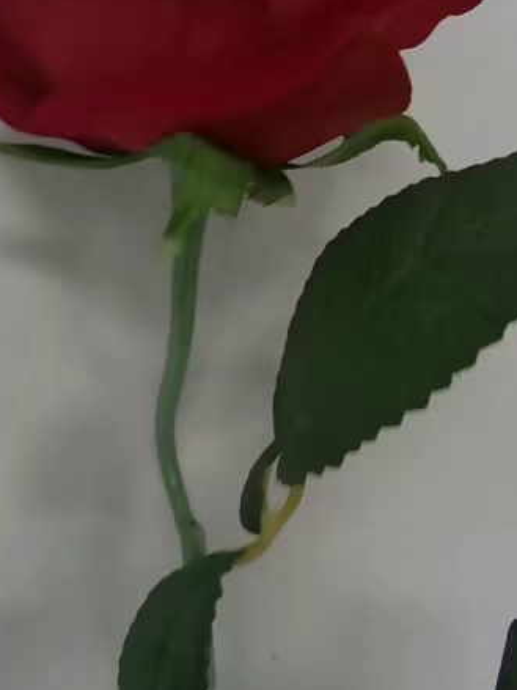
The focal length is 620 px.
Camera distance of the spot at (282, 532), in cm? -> Maybe 16.1 centimetres.
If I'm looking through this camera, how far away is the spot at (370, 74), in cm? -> I'd estimate 8.4 centimetres.
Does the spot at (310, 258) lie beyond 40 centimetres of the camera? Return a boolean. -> false
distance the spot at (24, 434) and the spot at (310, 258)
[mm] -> Just about 79 millimetres.
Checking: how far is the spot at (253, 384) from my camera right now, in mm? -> That's 153 millimetres.
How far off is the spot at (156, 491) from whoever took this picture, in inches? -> Estimated at 5.9 inches.
